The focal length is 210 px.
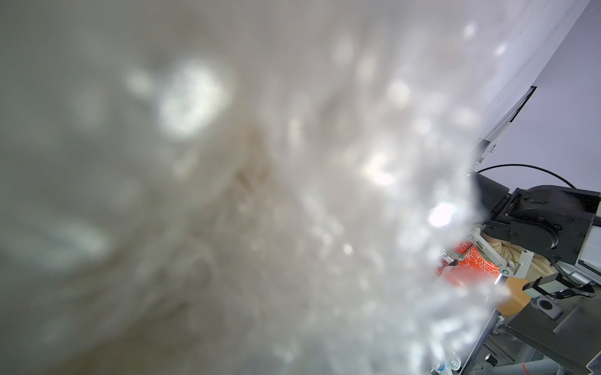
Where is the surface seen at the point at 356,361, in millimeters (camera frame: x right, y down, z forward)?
(39, 109, 137)

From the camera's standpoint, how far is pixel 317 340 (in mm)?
66

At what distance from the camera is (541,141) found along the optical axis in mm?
482

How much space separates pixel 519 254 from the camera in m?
0.276

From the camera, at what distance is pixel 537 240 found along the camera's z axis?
10.81 inches

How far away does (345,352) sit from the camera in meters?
0.127

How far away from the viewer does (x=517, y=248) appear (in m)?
0.285

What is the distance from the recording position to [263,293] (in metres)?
0.078

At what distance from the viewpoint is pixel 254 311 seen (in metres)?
0.075

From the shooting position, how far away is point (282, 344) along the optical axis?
83 mm
